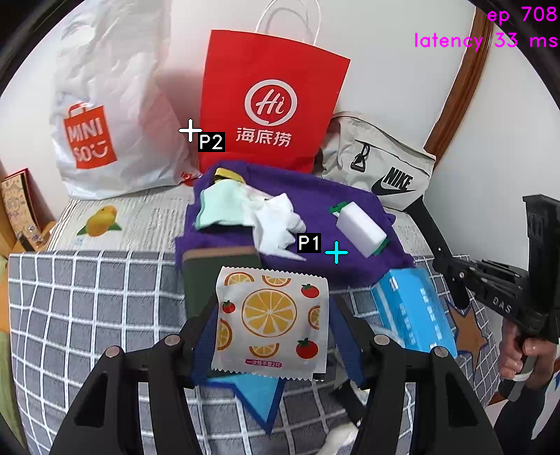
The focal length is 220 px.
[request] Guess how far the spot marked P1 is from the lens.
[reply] About 12.9 inches
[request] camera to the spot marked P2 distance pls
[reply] About 14.1 inches
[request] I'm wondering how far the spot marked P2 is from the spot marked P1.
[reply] About 14.0 inches
